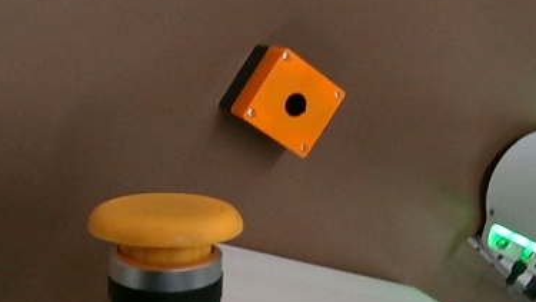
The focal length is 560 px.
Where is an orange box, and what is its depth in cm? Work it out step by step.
Position in the image: (280, 96)
Edges: (242, 68), (326, 124)
Apparent size = sqrt((326 - 242)**2 + (124 - 68)**2) = 101 px
Real size ~ 9.6 cm
Depth = focal length * real size / apparent size = 560 * 9.6 / 101 = 53.2 cm
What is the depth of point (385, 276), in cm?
66.3
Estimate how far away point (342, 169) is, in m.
0.602
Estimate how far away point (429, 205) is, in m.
0.653
